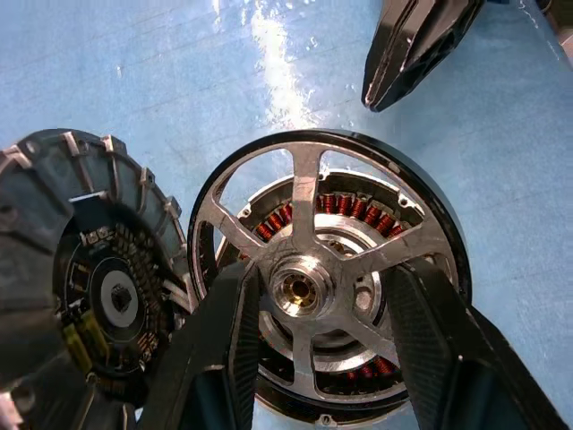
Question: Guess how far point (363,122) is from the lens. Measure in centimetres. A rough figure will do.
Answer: 18 centimeters

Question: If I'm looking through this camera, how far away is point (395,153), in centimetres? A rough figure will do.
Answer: 9 centimeters

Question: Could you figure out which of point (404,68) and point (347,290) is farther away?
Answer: Point (404,68)

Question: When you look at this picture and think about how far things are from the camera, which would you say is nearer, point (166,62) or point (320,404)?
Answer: Point (320,404)

